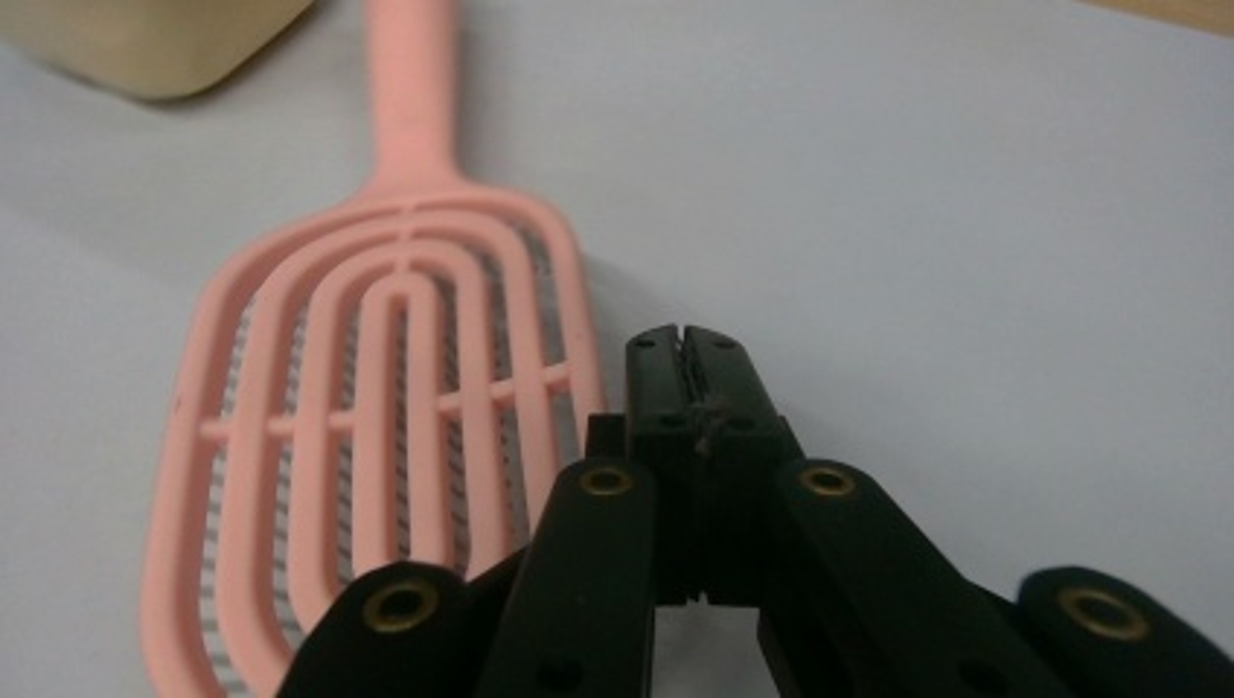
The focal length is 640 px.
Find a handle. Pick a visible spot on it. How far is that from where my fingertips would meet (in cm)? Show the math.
Where the fingertips would meet: pixel (666, 385), depth: about 11.2 cm
Handle: pixel (423, 65), depth: about 16.7 cm
Ahead = object depth - fingertip depth = 16.7 - 11.2 = 5.5 cm
Right of the fingertips: about -6.0 cm
Down from the fingertips: about -8.2 cm
Total distance = sqrt(ahead^2 + right^2 + down^2) = sqrt(5.5^2 + (-6.0)^2 + (-8.2)^2) = 11.6 cm
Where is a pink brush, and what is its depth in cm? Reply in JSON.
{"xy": [388, 385], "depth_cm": 11.3}
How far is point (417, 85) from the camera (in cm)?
16.4
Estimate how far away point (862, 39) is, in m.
0.22
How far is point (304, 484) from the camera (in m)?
0.10
